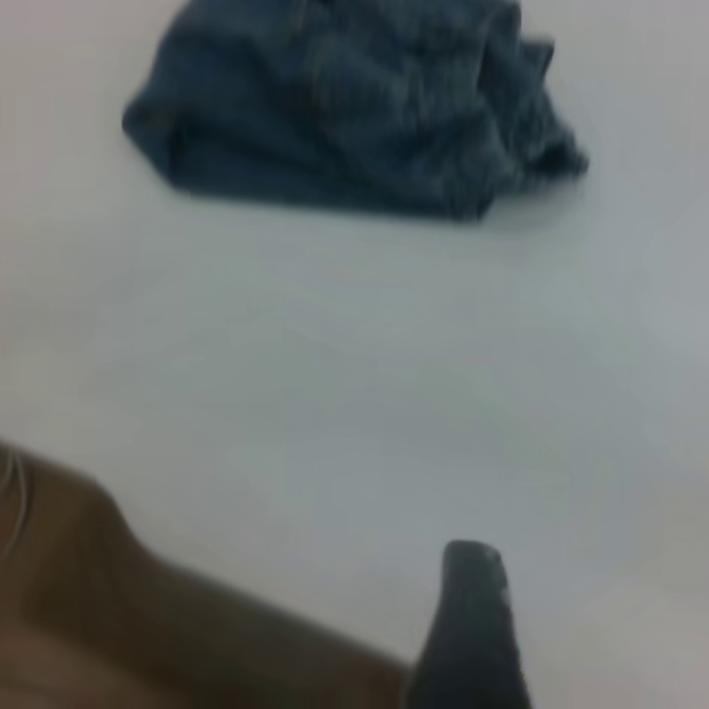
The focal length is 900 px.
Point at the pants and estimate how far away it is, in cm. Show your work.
Pixel: (350, 105)
Endpoints: (126, 110), (553, 110)
Apparent size = 553 - 126 = 427 px
Actual size ~ 28.0 cm
Distance from the camera = focal length * actual size / apparent size = 900 * 28.0 / 427 = 59.0 cm
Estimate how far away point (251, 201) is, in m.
0.58
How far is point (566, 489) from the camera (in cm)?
47.7
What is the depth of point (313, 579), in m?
0.46
